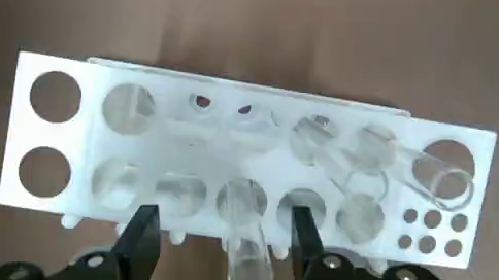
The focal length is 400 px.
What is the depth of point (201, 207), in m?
0.174
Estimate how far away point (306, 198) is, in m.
0.179
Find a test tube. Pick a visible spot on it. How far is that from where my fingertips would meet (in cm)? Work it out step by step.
Where the fingertips would meet: pixel (227, 223), depth ≈ 15.6 cm
Test tube: pixel (250, 264), depth ≈ 14.0 cm
Forward = object depth − fingertip depth = 14.0 − 15.6 = -1.6 cm
Right of the fingertips ≈ 0.9 cm
Down from the fingertips ≈ 0.9 cm
Distance = √(forward² + right² + down²) = √((-1.6)² + 0.9² + 0.9²) = 2.0 cm
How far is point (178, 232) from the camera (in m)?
0.174
